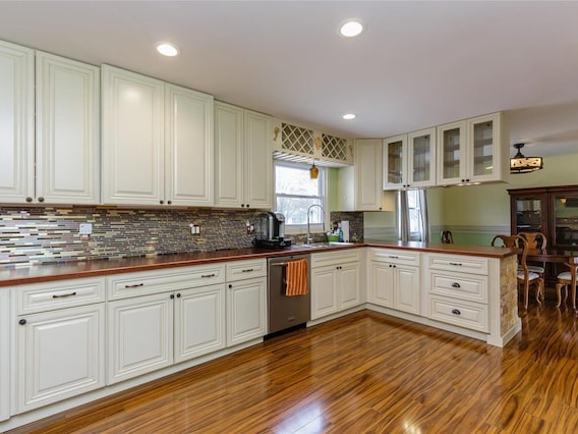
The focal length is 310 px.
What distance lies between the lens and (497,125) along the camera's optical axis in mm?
3311

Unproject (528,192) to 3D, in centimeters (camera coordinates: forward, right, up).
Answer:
(563, 433, 45)

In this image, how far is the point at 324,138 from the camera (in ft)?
13.3

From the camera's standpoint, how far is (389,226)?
16.9ft

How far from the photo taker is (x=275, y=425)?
1793mm

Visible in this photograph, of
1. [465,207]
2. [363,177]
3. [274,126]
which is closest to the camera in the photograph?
[274,126]

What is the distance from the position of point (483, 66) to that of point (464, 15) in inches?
30.2

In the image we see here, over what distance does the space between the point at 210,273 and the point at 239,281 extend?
0.31 metres

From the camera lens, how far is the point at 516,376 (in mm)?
2351

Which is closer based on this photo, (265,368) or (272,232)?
(265,368)

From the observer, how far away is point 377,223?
4.95 m

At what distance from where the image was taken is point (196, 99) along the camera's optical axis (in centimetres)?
273

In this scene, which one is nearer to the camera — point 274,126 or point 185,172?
point 185,172

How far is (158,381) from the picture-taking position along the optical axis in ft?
7.39

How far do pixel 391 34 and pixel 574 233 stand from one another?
558 centimetres

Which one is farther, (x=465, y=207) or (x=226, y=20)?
(x=465, y=207)

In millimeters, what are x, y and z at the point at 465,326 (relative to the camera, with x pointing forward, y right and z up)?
(3123, 1777, -1103)

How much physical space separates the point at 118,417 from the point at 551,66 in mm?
3860

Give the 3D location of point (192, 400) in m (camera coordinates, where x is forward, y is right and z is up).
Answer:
(2.02, -0.64, -1.22)

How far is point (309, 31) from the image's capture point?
6.13 feet

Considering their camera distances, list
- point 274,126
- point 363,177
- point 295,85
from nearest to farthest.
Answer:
point 295,85 < point 274,126 < point 363,177

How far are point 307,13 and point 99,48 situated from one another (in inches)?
55.9

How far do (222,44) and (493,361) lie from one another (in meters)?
3.24
